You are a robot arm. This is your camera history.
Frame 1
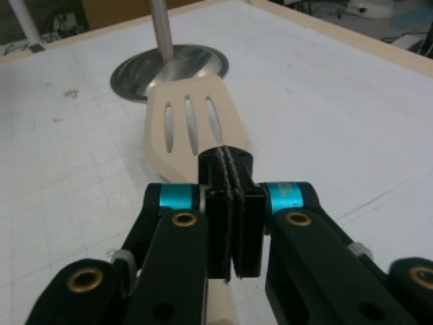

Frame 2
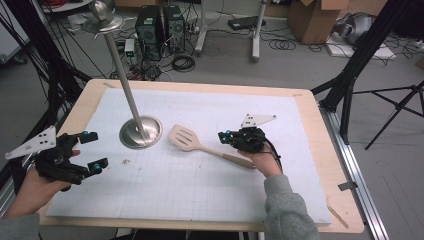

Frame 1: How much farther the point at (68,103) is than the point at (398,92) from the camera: 4.3 centimetres.
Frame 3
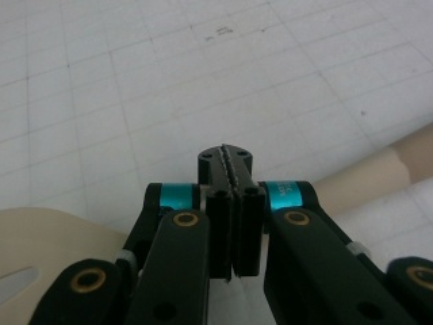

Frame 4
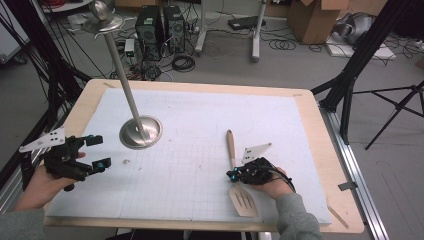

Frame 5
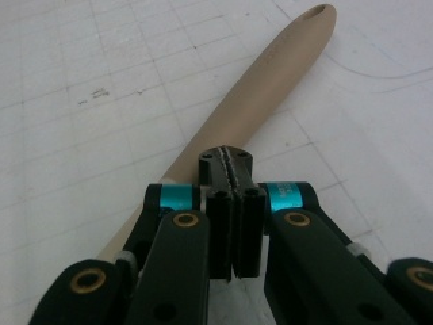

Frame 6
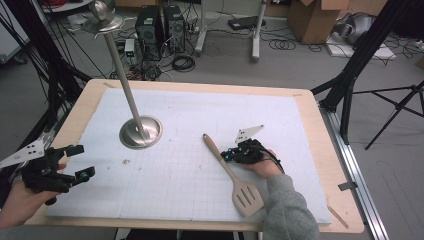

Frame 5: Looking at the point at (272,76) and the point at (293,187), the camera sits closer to the point at (293,187).
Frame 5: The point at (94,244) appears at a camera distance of 10.1 centimetres.
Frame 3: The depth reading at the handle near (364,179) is 11.3 centimetres.
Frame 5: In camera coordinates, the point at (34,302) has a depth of 9.1 centimetres.
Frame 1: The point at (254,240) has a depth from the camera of 7.7 centimetres.
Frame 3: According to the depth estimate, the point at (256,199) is 7.5 centimetres from the camera.
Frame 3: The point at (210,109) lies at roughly 13.3 centimetres from the camera.
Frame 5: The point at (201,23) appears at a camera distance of 16.3 centimetres.
